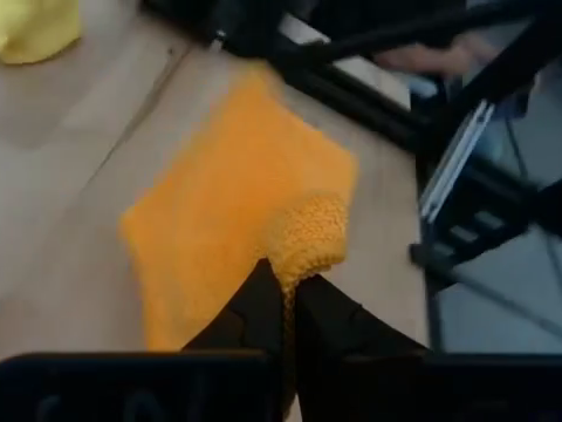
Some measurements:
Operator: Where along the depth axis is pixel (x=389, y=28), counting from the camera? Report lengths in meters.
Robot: 0.423
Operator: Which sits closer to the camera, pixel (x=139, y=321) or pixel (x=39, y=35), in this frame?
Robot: pixel (x=139, y=321)
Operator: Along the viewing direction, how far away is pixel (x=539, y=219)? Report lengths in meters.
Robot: 0.596
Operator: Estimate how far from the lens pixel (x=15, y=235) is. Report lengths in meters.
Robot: 0.229
